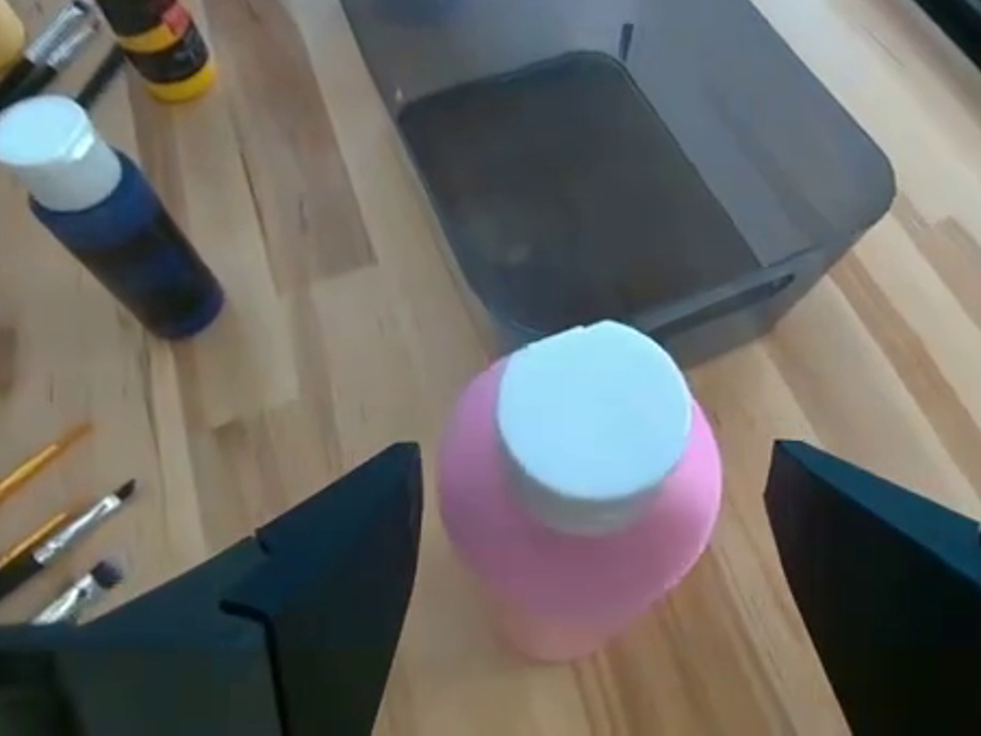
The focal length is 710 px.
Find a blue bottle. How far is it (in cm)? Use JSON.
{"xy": [94, 200], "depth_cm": 21.3}
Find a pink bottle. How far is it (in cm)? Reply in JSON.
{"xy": [580, 467], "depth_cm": 9.1}
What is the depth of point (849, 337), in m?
0.29
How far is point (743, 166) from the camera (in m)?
0.30
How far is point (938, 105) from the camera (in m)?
0.35
